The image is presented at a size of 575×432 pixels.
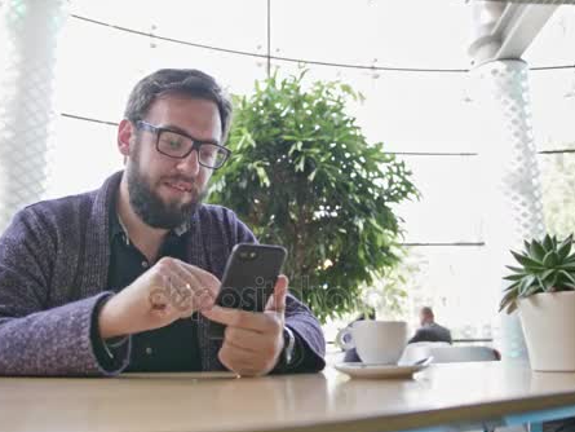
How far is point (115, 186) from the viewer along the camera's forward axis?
5.20 feet

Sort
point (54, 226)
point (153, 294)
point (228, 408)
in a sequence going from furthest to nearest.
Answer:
1. point (54, 226)
2. point (153, 294)
3. point (228, 408)

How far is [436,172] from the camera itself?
23.2ft

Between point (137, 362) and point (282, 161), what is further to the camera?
point (282, 161)

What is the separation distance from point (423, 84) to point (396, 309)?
5564 millimetres

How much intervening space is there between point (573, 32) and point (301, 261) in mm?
6115

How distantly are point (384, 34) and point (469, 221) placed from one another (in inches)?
101

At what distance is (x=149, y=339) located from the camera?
1.43m

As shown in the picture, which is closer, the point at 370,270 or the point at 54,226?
the point at 54,226

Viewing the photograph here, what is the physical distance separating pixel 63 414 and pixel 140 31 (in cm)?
623

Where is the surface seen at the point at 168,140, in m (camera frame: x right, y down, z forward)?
(-0.29, -0.19, 1.40)

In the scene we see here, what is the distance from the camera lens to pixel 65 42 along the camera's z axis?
481 centimetres

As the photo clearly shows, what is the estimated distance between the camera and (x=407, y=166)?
3.16 m

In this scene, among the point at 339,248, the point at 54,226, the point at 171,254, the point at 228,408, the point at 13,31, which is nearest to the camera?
the point at 228,408

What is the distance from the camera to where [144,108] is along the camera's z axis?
1488mm

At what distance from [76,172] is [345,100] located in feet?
10.5

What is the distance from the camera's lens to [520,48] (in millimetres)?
6569

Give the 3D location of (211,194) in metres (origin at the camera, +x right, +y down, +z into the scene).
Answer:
(-0.38, -0.11, 2.85)

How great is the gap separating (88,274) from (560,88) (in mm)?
7443

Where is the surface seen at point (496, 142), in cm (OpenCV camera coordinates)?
(237, -83, 657)

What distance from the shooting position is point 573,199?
279 inches

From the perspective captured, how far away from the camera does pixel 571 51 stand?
7359 millimetres

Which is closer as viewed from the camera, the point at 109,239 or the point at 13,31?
the point at 109,239
